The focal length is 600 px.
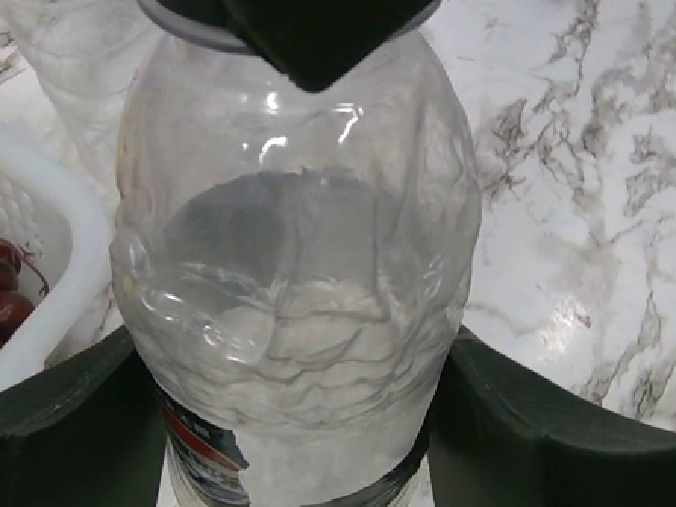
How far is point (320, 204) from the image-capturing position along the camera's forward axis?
0.233 feet

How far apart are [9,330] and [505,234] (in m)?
0.27

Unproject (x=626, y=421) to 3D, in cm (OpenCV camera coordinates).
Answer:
(3.8, 2.2, 7.8)

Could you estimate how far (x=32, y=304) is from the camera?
0.824ft

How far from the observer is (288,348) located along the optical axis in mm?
77

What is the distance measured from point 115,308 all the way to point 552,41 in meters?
0.34

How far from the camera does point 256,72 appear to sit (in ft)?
0.22

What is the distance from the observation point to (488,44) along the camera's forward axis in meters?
0.41

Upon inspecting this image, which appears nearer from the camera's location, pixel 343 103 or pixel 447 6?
pixel 343 103

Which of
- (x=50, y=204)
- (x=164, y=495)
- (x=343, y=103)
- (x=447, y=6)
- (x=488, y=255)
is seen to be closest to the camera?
(x=343, y=103)

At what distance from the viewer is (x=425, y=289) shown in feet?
0.27

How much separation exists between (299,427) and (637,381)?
0.981 feet

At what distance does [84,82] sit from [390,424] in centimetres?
20.5

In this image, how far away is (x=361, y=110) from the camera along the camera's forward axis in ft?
0.23

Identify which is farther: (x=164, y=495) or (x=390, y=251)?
(x=164, y=495)

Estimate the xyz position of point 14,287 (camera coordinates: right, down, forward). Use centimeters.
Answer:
(-14.4, 1.5, 25.9)

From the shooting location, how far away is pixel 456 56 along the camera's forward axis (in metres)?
0.41
